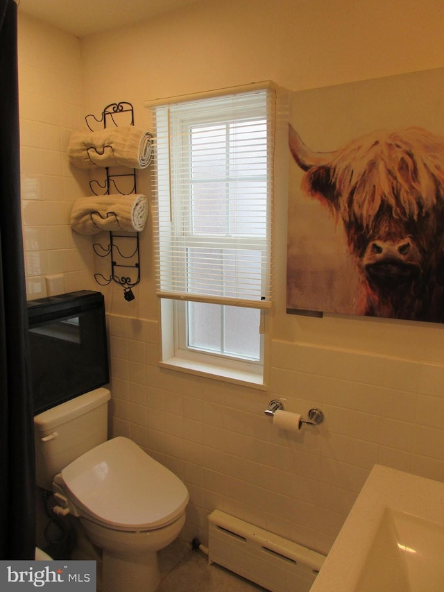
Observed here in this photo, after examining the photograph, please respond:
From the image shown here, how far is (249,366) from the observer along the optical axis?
6.29ft

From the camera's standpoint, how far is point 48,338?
72.8 inches

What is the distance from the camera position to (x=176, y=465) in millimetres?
2090

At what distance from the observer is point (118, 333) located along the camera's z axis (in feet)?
7.11

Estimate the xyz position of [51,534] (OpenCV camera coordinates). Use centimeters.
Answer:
(-82, 115, 200)

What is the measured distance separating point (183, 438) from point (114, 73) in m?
1.77

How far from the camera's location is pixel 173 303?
6.81 feet

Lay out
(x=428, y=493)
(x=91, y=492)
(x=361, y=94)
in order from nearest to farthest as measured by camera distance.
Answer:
(x=428, y=493)
(x=361, y=94)
(x=91, y=492)

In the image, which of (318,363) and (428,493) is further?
(318,363)

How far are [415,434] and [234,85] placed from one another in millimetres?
1488

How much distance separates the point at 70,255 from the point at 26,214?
291 mm

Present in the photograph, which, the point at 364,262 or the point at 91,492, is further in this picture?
the point at 91,492

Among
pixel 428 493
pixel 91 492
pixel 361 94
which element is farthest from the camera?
pixel 91 492

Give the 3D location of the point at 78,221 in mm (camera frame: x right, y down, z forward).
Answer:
(-694, -363, 2010)

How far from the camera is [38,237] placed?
1.92 meters

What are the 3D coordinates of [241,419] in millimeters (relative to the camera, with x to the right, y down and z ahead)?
(85, 552, 1853)

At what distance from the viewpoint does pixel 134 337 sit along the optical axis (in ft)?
6.94

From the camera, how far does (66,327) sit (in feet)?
6.36

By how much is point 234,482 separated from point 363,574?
43.2 inches

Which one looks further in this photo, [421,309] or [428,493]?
[421,309]

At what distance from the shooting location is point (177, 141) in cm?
183

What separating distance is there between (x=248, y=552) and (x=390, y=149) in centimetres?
175

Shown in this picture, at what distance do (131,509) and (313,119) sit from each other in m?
1.64
